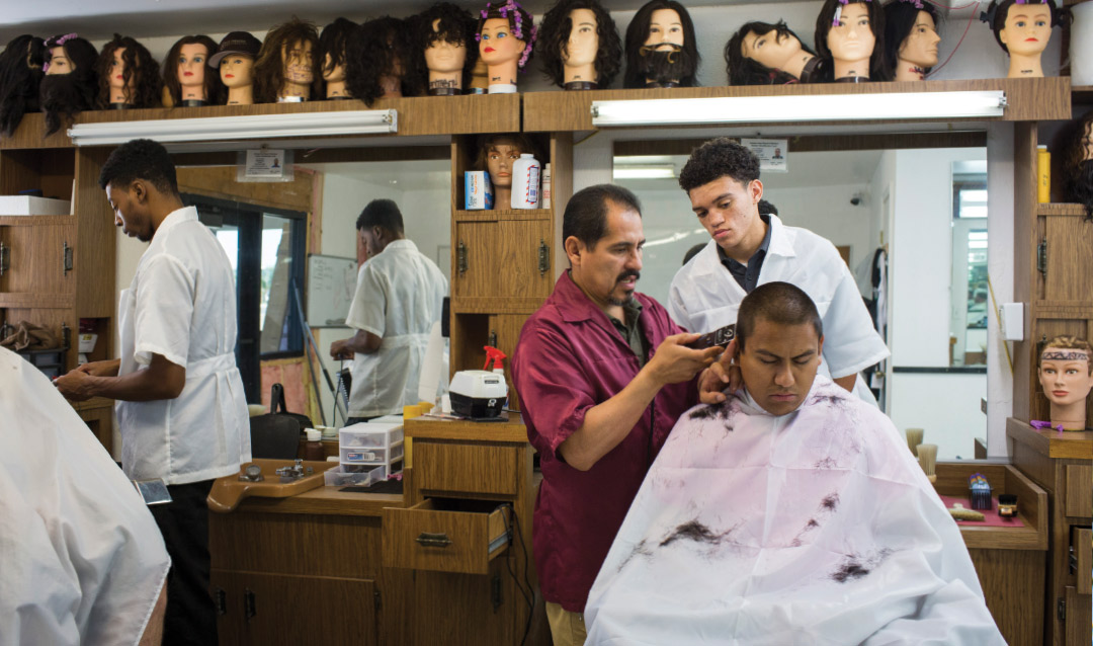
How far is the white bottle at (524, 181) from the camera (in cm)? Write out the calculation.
Opposite edges: (527, 153), (524, 209)
Physical span: about 20.8 cm
Span in pixels = sqrt((527 - 524)^2 + (209 - 153)^2) = 56 px
Focal length: about 820 px
Depth = focal length * physical span / span in pixels = 820 * 20.8 / 56 = 304.6 cm
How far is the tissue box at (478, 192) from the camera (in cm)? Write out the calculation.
Opposite edges: (478, 170), (478, 209)
Physical span: about 14.8 cm
Span in pixels = 209 - 170 = 39 px
Depth = focal length * physical span / span in pixels = 820 * 14.8 / 39 = 311.2 cm
